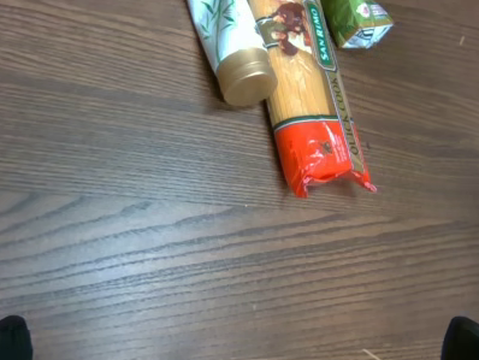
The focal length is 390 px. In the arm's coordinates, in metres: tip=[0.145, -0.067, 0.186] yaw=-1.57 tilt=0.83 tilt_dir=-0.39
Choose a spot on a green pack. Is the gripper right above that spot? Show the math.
Green pack: pixel (361, 23)
Spot straight below the gripper: (117, 324)
Error right in the picture ≈ 0.203 m
Error up in the picture ≈ 0.288 m
Picture right, in the arm's axes = (cos(yaw), sin(yaw)) = (cos(-1.57), sin(-1.57)) = (0.001, -1.000)
Picture up, in the arm's axes = (-sin(yaw), cos(yaw)) = (1.000, 0.001)
Move = error right × picture right + error up × picture up = 0.203 × (0.001, -1.000) + 0.288 × (1.000, 0.001) = (0.288, -0.203) m
Target = tip + move = (0.145, -0.067) + (0.288, -0.203) = (0.433, -0.270) m
Length of the move = √(0.288² + (-0.203)²) = 0.352 m
Lined up (within 0.02 m)? 0.352 ≥ 0.02, so no
